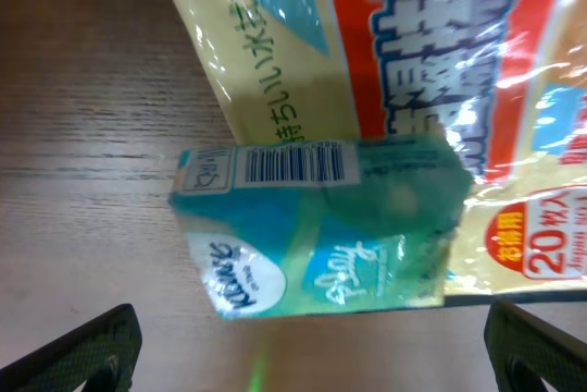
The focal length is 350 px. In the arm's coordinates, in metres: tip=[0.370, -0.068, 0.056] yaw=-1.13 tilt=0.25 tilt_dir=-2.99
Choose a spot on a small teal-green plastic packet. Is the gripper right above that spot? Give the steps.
Small teal-green plastic packet: pixel (320, 219)
Spot straight below the gripper: (313, 297)
Offset right in the picture: about 0.002 m
Offset up in the picture: about 0.029 m
Picture right, in the arm's axes = (cos(yaw), sin(yaw)) = (cos(-1.13), sin(-1.13)) = (0.427, -0.904)
Picture up, in the arm's axes = (-sin(yaw), cos(yaw)) = (0.904, 0.427)
Move = offset right * picture right + offset up * picture up = 0.002 * (0.427, -0.904) + 0.029 * (0.904, 0.427) = (0.027, 0.011) m
Target = tip + move = (0.370, -0.068) + (0.027, 0.011) = (0.397, -0.057) m
Distance to move = sqrt(0.027^2 + 0.011^2) = 0.029 m
Lined up (within 0.02 m)? 0.029 >= 0.02, so no
